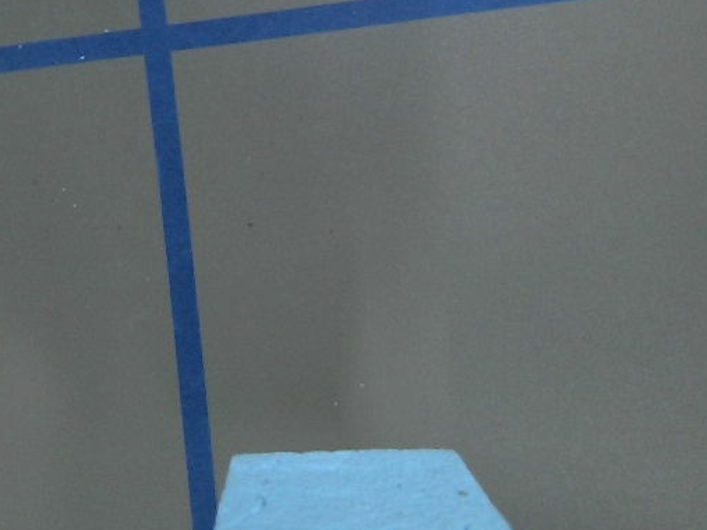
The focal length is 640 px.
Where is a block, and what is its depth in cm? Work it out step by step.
Position in the image: (345, 511)
Opposite edges: (218, 511), (497, 511)
Size in pixels = 497 − 218 = 279 px
Actual size ≈ 4.7 cm
Distance from the camera = focal length × actual size / size in pixels = 640 × 4.7 / 279 = 10.8 cm
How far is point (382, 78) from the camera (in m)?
0.236
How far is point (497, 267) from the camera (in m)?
0.234
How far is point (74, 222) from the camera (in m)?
0.244
